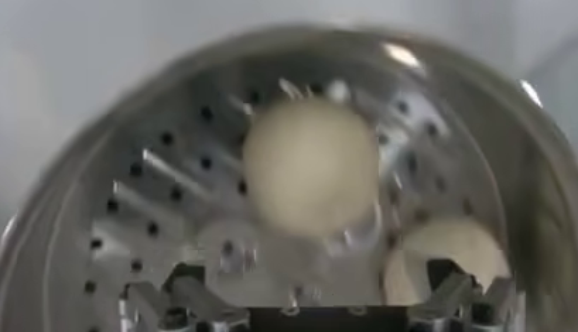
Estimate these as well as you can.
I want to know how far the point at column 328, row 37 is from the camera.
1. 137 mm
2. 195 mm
2
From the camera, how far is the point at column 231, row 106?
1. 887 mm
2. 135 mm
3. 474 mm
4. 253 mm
4
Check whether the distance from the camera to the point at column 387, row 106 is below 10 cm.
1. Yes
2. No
2
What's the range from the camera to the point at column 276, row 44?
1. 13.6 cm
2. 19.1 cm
2
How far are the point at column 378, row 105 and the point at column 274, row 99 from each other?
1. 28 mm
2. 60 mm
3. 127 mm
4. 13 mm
2
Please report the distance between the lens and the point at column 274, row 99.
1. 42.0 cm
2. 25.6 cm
2
